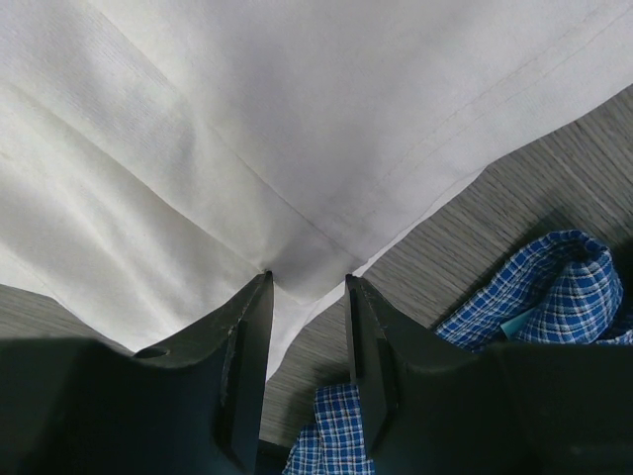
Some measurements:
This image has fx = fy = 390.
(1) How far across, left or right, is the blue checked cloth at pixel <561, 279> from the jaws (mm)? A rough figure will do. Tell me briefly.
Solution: From here, 97 millimetres right.
